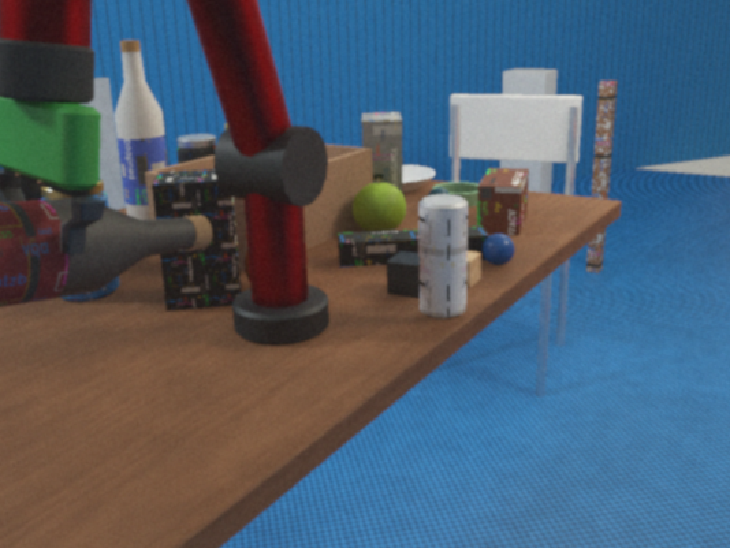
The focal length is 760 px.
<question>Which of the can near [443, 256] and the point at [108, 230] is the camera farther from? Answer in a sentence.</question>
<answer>Of the can near [443, 256] and the point at [108, 230], the one farther from the camera is the can near [443, 256].</answer>
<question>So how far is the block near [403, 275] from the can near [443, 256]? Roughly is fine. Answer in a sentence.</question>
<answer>The direct distance between the block near [403, 275] and the can near [443, 256] works out to 99 mm.</answer>
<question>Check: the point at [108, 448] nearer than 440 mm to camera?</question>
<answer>no</answer>
